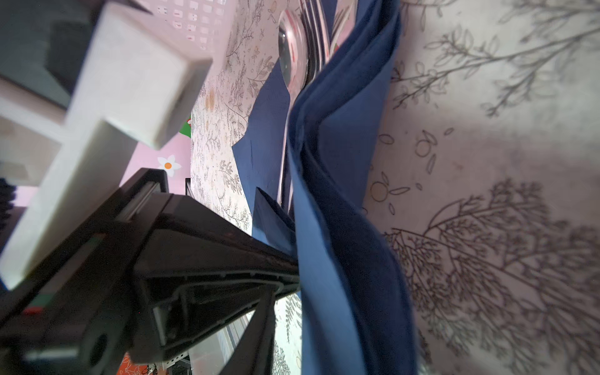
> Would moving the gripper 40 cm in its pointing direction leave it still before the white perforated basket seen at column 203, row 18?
No
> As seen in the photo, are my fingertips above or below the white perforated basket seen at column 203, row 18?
Below
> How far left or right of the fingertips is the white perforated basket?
Left 10.0 cm
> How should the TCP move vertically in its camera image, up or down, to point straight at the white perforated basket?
Up
